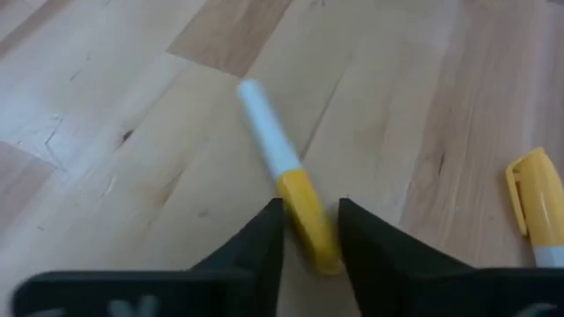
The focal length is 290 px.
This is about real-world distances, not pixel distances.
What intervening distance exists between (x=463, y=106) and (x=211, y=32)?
0.113 metres

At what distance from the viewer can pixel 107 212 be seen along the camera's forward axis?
0.101 meters

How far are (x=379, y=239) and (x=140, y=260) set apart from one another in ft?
0.250

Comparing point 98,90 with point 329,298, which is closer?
point 329,298

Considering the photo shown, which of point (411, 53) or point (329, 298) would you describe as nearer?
point (329, 298)

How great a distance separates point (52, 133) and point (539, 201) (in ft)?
0.586

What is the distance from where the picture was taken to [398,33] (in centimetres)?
12.8

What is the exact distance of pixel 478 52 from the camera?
123mm

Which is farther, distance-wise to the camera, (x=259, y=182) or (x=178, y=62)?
(x=178, y=62)

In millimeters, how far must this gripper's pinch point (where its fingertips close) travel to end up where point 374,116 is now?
44

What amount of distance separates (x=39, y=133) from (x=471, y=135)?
0.558ft

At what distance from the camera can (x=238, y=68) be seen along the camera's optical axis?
4.86 inches

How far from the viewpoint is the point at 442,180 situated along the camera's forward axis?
10.1cm

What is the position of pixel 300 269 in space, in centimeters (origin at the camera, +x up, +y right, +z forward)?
(-3.5, 0.6, 9.2)

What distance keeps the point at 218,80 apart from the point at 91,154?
5.8cm

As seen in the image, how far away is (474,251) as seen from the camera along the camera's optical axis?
8.9cm

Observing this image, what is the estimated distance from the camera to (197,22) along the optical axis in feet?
0.440

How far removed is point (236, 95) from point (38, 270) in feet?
0.302

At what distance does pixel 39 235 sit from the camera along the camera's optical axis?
0.324ft

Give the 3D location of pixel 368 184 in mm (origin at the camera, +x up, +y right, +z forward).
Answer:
(-9, 31, 102)

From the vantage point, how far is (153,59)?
12.7cm

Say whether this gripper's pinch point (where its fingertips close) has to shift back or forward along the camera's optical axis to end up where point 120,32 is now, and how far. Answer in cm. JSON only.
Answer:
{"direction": "forward", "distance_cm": 2.4}

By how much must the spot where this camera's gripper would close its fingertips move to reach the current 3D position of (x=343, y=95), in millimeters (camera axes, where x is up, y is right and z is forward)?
(45, 14, 7)

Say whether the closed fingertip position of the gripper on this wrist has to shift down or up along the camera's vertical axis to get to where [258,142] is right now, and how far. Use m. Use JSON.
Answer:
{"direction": "up", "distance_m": 0.025}

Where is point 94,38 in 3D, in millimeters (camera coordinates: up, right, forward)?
(57, -88, 132)
